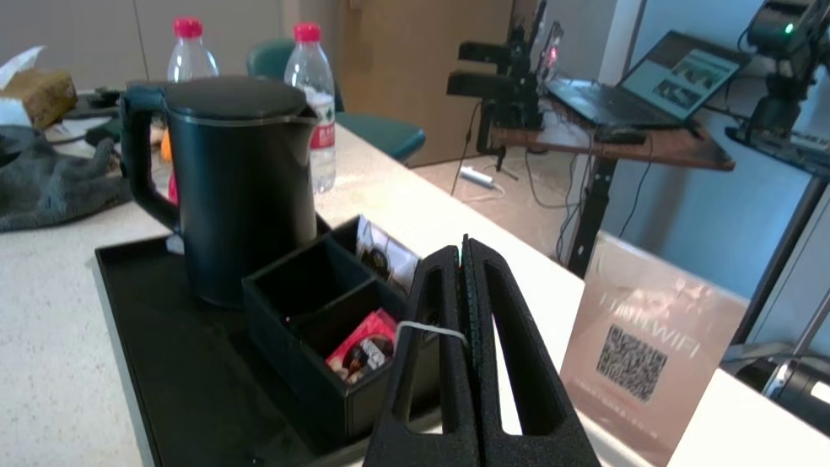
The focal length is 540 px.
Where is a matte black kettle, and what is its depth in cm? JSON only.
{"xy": [240, 118], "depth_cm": 43.8}
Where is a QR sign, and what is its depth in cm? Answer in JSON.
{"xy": [630, 361], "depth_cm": 37.6}
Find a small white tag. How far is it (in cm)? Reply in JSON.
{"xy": [825, 393], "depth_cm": 93.6}
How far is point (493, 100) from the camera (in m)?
1.18
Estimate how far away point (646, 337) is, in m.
0.36
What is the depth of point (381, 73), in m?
2.46
